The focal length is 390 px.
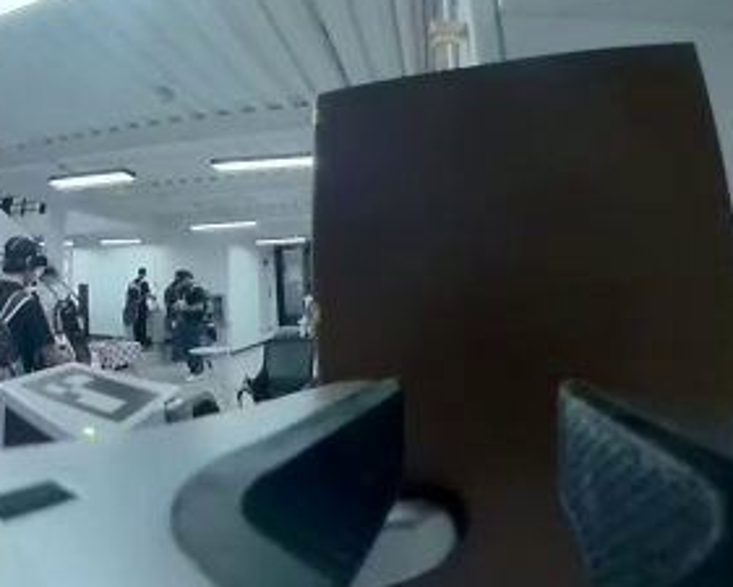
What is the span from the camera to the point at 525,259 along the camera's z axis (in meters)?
0.129

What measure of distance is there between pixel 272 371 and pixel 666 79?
127.19 inches

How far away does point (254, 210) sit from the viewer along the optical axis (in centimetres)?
432.3

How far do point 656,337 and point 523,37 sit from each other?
0.176 metres

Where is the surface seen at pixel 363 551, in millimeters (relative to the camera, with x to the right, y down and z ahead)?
(-3, 62, 94)

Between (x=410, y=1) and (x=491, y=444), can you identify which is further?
(x=410, y=1)

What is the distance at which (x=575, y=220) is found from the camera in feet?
0.395

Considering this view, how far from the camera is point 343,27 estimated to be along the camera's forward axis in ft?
6.766

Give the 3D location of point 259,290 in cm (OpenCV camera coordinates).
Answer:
(-115.3, -1.0, 442.9)

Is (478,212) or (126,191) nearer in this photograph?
(478,212)

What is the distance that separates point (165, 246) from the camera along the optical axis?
4.629 metres

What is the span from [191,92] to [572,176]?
3.489 m

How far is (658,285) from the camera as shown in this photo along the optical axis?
0.112 metres

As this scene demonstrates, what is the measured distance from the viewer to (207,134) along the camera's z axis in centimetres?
335.7

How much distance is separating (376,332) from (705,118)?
0.487 ft

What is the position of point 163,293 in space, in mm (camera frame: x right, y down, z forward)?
(-2375, 70, 4684)

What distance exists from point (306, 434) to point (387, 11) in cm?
238.9

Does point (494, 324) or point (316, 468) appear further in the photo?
point (494, 324)

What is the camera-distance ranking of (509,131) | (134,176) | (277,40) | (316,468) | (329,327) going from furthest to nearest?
1. (134,176)
2. (277,40)
3. (329,327)
4. (509,131)
5. (316,468)

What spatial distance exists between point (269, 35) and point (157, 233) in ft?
10.545

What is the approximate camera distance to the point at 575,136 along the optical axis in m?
0.116

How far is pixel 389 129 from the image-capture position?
141mm

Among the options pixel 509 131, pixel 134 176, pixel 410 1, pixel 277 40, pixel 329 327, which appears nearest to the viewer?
pixel 509 131
